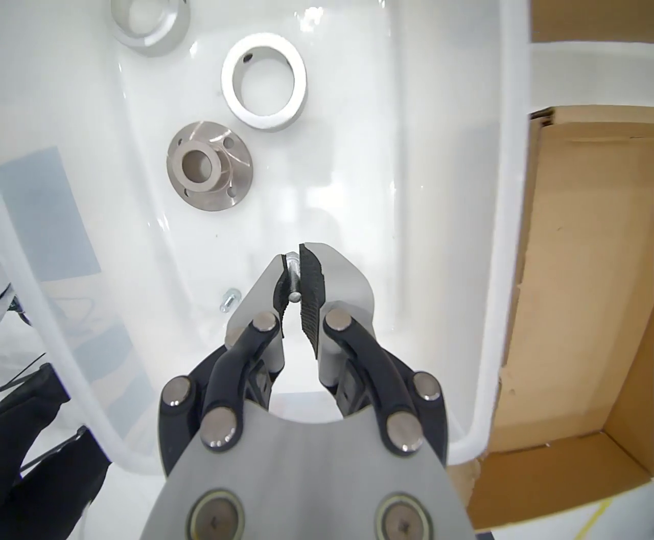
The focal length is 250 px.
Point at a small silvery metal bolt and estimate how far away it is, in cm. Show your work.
Location: (232, 297)
Endpoints: (219, 308), (239, 290)
Span in pixels = √((239 - 219)² + (308 - 290)²) = 27 px
Real span ≈ 2.1 cm
Distance from the camera = focal length · real span / span in pixels = 250 · 2.1 / 27 = 19.4 cm
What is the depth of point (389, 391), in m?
0.07
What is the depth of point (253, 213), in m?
0.18
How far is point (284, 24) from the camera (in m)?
0.14
